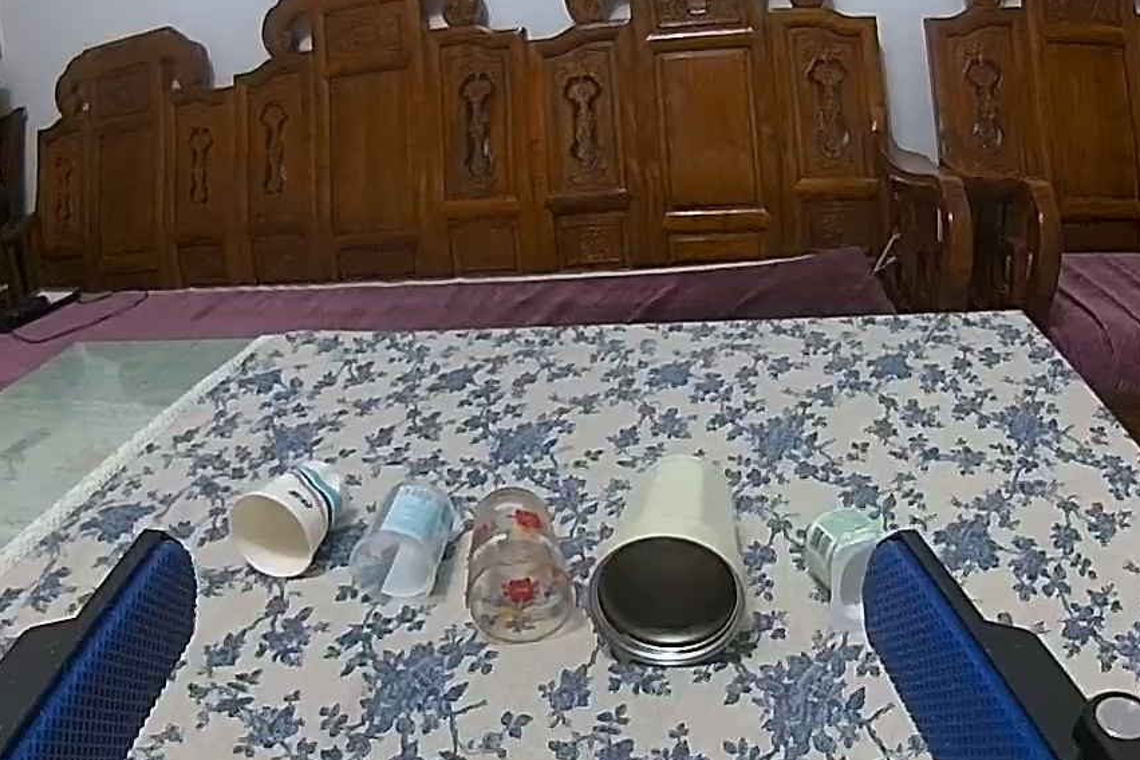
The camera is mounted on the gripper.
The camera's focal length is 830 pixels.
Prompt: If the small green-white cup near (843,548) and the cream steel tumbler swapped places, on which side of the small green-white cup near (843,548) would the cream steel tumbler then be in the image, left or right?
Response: Right.

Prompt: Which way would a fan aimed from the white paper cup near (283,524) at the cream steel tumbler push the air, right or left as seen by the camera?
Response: Right.

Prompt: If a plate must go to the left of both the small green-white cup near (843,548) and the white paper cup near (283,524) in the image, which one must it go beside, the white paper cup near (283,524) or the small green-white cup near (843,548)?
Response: The white paper cup.

